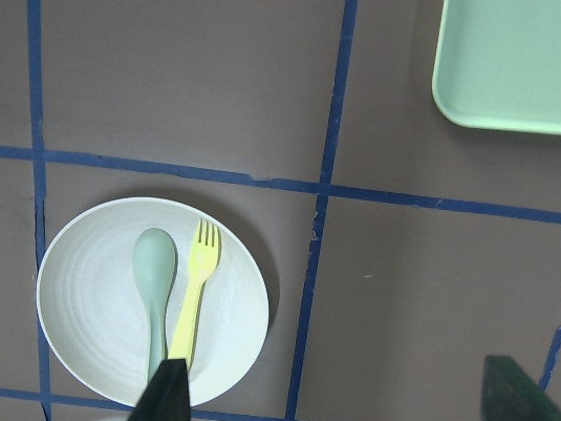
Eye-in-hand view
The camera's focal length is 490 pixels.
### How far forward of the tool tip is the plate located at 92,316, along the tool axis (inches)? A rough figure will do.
11 inches

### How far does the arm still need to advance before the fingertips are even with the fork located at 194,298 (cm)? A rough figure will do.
27 centimetres

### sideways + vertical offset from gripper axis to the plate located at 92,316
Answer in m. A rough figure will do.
left: 0.21 metres; down: 0.08 metres

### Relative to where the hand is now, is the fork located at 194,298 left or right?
left

